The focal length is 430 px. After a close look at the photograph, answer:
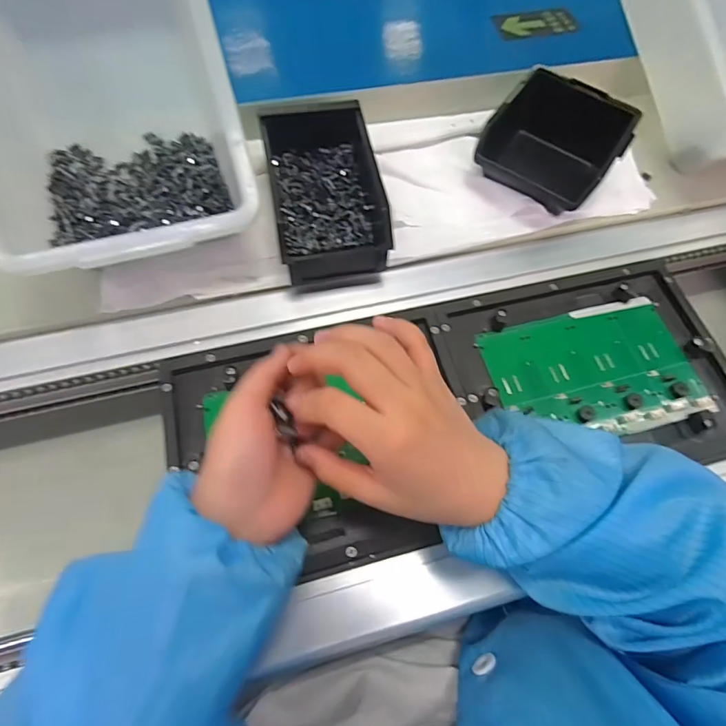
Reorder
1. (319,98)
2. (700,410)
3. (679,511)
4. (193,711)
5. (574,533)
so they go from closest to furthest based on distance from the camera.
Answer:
(193,711) < (574,533) < (679,511) < (700,410) < (319,98)

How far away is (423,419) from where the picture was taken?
0.23 meters

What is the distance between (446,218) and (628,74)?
0.955ft

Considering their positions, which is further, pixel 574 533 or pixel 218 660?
pixel 574 533

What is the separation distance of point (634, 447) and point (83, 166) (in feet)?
1.69

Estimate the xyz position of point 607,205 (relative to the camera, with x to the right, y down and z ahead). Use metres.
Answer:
(0.254, -0.164, 0.448)

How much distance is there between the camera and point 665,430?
36.8 centimetres

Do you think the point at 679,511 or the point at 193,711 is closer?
the point at 193,711

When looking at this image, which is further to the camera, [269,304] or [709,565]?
[269,304]

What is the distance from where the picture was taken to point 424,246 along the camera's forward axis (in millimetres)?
419

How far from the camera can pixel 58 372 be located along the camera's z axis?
14.04 inches

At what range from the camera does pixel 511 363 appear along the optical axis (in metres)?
0.39

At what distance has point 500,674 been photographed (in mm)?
313

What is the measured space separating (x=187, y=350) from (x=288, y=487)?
0.19 metres

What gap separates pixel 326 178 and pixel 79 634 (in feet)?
1.32

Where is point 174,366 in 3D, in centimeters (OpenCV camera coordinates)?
(-15.9, 0.3, 36.3)

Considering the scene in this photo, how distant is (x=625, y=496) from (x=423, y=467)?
0.13 m

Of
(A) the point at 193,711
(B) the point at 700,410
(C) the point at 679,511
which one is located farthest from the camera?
(B) the point at 700,410

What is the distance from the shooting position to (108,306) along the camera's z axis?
37.8 cm

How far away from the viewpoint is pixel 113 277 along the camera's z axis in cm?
39.7

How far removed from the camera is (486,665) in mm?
329

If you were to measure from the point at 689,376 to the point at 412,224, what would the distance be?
0.29m

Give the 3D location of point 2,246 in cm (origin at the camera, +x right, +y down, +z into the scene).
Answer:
(-25.3, -8.2, 30.2)
